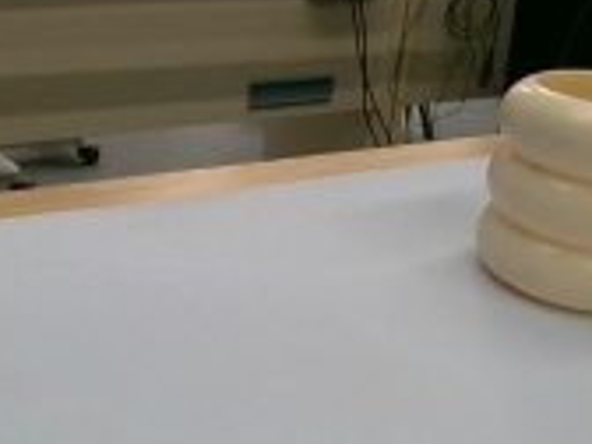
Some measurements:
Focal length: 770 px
- What distance separates the surface at 100,146 from the camera? Use a full sentence.
- Seen from the camera, the surface at 100,146 lies at a depth of 2.33m.
- Estimate depth: the surface at 294,185. Use a full sentence.
- Seen from the camera, the surface at 294,185 lies at a depth of 0.53m.
- Quick one: depth of the surface at 290,192? Use a full sentence.
- Relative to the camera, the surface at 290,192 sits at a depth of 0.51m.
- How far from the surface at 343,283 is the surface at 213,44? Use a full sentence.
- The segment joining the surface at 213,44 and the surface at 343,283 has a length of 1.26m.
- The surface at 19,47 is less than 0.6m from camera, true?
- nope
- How much farther from the viewer is the surface at 58,19 than the surface at 343,283? Use a full sentence.
- The camera's distance to the surface at 58,19 is greater than its distance to the surface at 343,283 by 1.01m.
- Find the distance between the surface at 213,44 and the camera. Use a full sentence.
- The camera sees the surface at 213,44 at a depth of 1.58m.
